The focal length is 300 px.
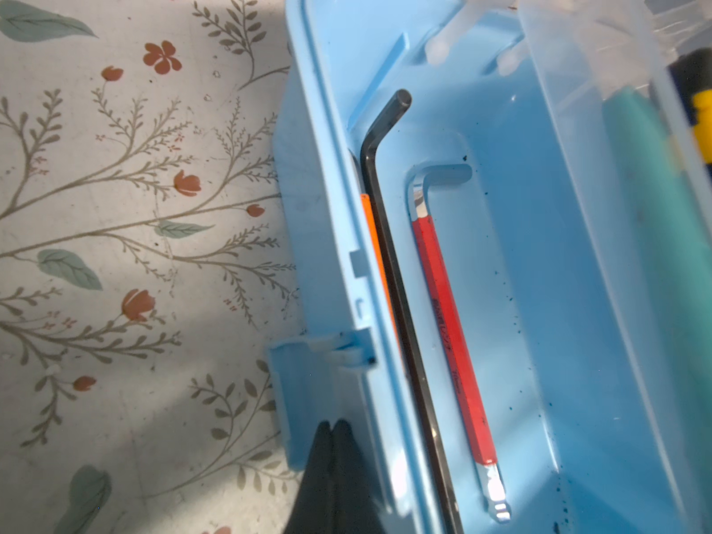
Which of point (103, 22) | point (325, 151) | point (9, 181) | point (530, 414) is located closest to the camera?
point (325, 151)

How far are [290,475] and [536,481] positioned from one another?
0.137m

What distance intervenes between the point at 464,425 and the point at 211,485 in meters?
0.124

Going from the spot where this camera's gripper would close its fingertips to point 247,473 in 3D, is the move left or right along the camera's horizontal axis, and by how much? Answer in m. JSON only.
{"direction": "left", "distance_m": 0.037}

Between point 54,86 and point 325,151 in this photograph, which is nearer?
point 325,151

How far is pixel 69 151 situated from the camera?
11.3cm

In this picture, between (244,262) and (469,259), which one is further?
(469,259)

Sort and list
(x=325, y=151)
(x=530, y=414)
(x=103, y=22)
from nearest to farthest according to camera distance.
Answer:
(x=325, y=151), (x=103, y=22), (x=530, y=414)

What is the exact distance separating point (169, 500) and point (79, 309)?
7.5cm

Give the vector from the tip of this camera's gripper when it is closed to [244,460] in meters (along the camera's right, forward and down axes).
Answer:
(-0.038, 0.027, 0.024)

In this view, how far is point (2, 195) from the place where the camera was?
0.101 meters

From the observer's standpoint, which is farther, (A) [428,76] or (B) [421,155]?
(B) [421,155]

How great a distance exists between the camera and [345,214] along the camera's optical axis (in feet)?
0.266

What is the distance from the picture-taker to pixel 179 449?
4.39 inches

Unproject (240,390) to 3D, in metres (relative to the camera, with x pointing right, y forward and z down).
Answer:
(-0.050, 0.125, 0.050)

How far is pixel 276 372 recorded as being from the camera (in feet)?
0.436

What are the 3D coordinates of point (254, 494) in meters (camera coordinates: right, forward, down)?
(-0.042, 0.120, 0.087)

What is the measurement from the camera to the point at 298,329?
141 mm

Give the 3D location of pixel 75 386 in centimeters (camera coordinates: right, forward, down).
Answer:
(-10.2, 10.1, 4.1)

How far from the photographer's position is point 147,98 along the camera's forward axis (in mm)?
130

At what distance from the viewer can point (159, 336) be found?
0.115 m

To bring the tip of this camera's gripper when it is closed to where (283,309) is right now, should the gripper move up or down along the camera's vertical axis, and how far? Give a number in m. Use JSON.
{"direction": "up", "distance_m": 0.032}

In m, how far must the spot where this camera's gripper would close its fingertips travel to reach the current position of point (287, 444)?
0.047

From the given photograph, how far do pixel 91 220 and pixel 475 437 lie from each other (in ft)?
0.651

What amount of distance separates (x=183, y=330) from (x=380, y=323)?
8.9 centimetres

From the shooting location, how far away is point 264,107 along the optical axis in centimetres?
15.5

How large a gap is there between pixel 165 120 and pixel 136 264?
6.4cm
